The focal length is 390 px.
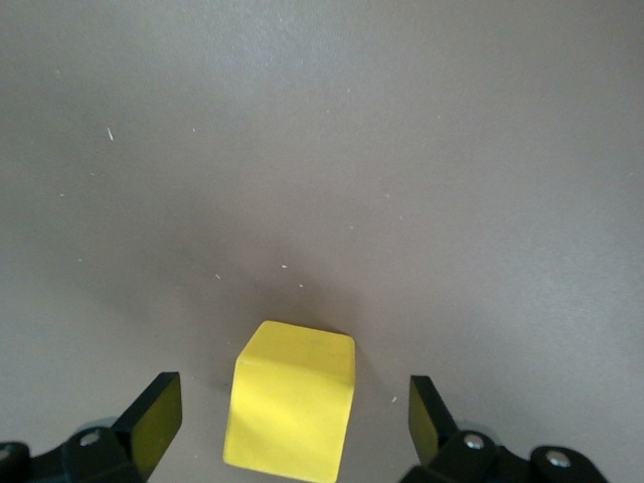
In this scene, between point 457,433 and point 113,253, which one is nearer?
point 457,433

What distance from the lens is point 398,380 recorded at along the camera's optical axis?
0.662ft

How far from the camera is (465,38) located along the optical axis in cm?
17.7

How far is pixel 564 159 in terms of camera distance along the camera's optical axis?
0.595 feet

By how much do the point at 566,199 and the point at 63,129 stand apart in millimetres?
250

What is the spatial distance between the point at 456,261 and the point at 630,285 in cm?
8.5

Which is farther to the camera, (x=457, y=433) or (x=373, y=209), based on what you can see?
(x=373, y=209)

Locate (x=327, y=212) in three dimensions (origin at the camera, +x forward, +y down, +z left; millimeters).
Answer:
(192, -15, -1)

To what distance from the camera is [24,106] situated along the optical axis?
0.195m

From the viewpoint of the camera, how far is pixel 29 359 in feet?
0.703

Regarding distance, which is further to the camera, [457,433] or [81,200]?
[81,200]

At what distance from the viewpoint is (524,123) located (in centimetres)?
18.0

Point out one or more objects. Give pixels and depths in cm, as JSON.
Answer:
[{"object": "yellow block", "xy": [292, 409], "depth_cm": 15.1}]

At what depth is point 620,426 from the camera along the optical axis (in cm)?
19.7

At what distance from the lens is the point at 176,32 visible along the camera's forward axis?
0.185 metres

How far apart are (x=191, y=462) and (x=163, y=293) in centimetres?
9.8

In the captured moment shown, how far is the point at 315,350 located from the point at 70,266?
13.9cm

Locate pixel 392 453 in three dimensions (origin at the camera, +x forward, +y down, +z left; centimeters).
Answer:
(20.8, 11.3, -3.7)
